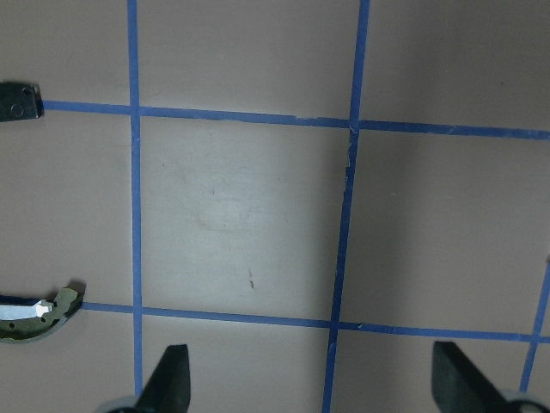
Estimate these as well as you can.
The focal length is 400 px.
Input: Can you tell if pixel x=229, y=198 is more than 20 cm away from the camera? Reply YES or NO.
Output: YES
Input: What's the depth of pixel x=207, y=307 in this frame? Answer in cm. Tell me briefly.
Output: Estimated at 48.4 cm.
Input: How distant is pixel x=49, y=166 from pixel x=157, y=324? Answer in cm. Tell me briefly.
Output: Approximately 22.5 cm.
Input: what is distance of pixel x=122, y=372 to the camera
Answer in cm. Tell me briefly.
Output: It's roughly 50.9 cm from the lens.
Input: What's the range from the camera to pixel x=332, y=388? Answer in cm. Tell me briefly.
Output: 50.3 cm from the camera.
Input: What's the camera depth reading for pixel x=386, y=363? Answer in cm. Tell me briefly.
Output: It's 49.3 cm away.
